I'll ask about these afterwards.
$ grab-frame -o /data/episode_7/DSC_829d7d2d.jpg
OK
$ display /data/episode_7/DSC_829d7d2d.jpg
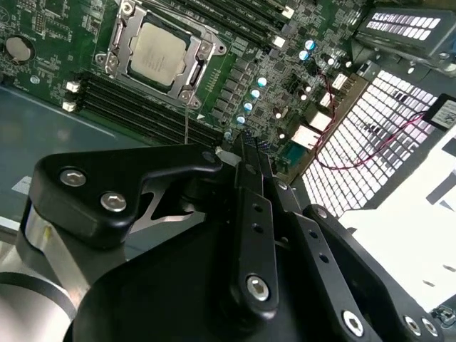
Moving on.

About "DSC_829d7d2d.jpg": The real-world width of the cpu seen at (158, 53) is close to forty-six millimetres.
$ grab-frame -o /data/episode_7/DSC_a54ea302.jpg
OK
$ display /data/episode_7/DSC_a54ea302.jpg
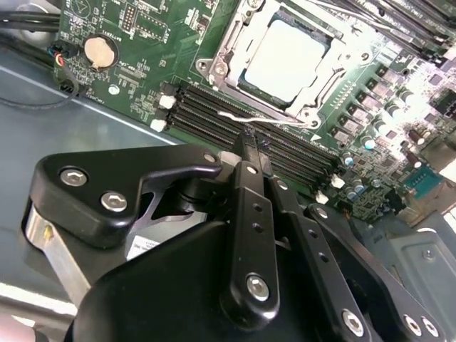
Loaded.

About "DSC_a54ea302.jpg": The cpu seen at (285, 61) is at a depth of one hundred eighty-four millimetres.
